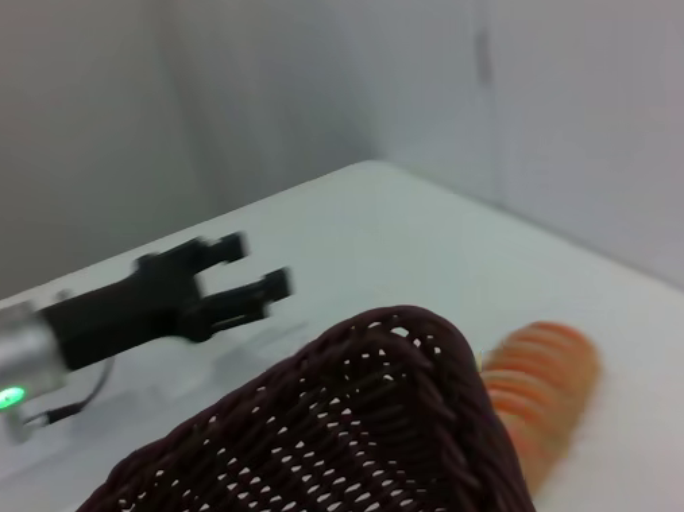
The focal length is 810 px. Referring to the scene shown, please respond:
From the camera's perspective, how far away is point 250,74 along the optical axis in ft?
3.781

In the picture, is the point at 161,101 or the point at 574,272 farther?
the point at 161,101

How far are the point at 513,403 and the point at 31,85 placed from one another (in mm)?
847

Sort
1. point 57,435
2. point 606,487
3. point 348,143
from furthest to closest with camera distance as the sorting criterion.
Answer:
point 348,143 > point 57,435 > point 606,487

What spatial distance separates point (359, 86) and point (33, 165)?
488 mm

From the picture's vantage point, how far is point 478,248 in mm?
731

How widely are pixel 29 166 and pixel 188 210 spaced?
244 mm

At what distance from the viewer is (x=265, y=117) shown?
1.180 m

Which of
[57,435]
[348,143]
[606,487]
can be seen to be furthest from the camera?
[348,143]

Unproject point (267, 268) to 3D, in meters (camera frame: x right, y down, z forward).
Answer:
(-0.072, 0.012, 0.785)

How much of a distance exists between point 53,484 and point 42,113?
65.9 cm

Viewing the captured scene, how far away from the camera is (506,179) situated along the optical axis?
2.453 feet

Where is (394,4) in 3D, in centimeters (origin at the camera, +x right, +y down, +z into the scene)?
(5.0, -24.1, 79.0)

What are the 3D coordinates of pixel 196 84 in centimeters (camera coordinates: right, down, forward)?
(-21.1, -24.9, 118.0)

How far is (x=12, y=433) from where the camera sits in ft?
2.076

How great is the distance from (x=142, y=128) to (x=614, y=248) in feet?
2.446

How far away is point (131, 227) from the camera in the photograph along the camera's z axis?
121.8cm

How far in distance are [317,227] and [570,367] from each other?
39.0cm

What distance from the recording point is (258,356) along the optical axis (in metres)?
0.658

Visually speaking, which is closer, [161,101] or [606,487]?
[606,487]

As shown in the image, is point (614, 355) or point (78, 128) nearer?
point (614, 355)

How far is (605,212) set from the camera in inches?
25.32

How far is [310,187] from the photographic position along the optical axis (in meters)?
0.934
